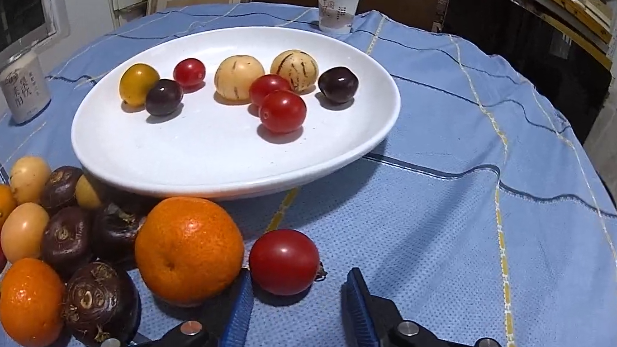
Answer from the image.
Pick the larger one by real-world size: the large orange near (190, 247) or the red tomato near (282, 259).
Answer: The large orange
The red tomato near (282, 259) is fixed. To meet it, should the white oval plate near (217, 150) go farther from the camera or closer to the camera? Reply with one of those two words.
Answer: Closer
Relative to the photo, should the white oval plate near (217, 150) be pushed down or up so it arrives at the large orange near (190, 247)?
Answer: Down
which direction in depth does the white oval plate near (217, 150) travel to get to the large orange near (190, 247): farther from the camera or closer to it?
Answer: Closer
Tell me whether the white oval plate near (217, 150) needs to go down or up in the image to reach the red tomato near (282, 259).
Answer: Down
